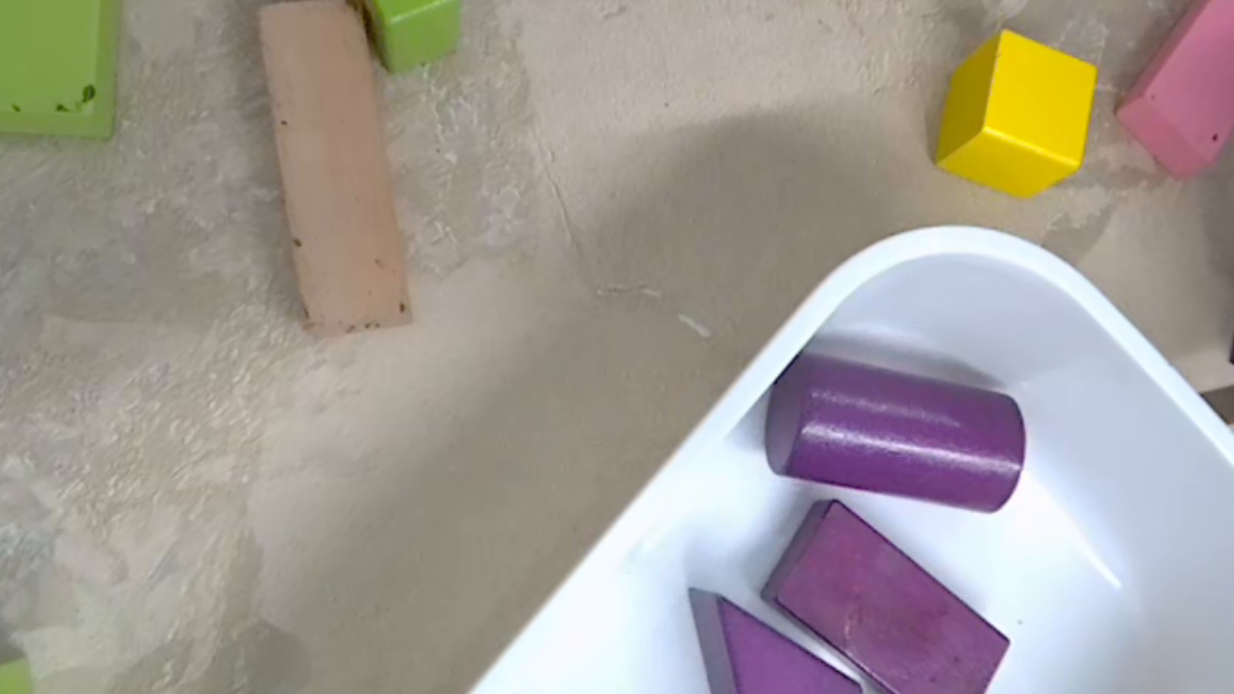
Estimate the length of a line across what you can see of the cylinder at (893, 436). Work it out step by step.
Actual size ≈ 2.8 cm
Opposite edges: (884, 493), (905, 373)
Apparent size = √((905 - 884)² + (493 - 373)²) = 122 px
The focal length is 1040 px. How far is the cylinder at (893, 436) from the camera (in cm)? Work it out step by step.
Distance = focal length × actual size / apparent size = 1040 × 2.8 / 122 = 23.9 cm
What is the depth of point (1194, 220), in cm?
31.5
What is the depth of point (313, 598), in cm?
24.0
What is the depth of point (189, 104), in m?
0.25
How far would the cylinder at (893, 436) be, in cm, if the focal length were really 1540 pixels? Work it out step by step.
Distance = focal length × actual size / apparent size = 1540 × 2.8 / 122 = 35.3 cm
